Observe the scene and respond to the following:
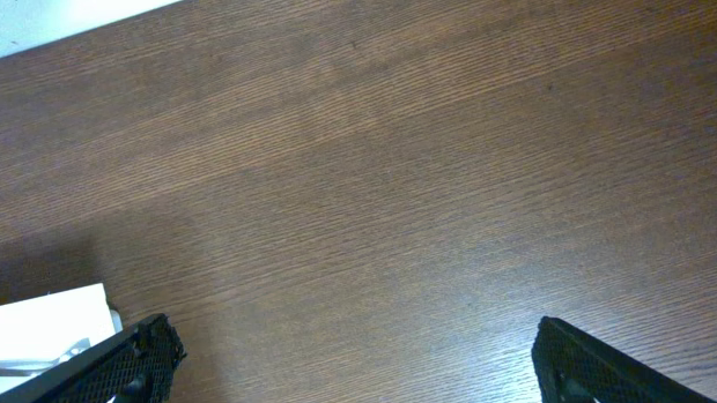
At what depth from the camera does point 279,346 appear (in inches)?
12.04

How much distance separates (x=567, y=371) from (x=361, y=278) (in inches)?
8.98

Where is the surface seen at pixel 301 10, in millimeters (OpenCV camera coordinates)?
(-47, -159, 308)

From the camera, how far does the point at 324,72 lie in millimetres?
307

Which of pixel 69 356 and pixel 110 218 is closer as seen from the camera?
pixel 69 356

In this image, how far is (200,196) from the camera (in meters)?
0.309

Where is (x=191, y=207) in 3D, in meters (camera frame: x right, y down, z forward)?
(-0.139, 0.005, 0.309)

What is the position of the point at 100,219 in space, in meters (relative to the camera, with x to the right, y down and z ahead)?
(-0.218, 0.016, 0.312)

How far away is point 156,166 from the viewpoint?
310mm

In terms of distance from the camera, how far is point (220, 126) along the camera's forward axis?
1.014 ft

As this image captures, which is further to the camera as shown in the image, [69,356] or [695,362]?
[695,362]

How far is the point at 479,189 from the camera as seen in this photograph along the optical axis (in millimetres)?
302

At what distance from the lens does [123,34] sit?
31.2cm

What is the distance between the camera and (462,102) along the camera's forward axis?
30.3cm

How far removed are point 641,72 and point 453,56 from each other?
0.149 meters

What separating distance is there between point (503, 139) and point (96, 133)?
33.9 centimetres

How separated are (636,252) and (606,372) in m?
0.286

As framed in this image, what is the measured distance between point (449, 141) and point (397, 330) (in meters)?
0.158

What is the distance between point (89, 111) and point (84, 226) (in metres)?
0.099

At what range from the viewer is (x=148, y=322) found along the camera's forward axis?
0.084 metres
